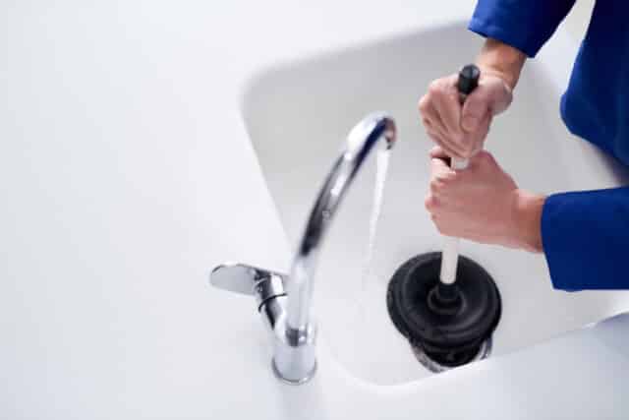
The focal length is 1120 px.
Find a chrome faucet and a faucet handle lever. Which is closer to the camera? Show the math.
Chrome faucet: pixel (299, 284), depth ~ 108.8 cm
Faucet handle lever: pixel (249, 280), depth ~ 126.8 cm
Comparison: 108.8 < 126.8
Closer: chrome faucet
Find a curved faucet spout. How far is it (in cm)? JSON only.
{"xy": [329, 208], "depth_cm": 101.3}
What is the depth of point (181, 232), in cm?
139.9
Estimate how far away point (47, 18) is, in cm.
165.0
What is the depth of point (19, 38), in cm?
161.6
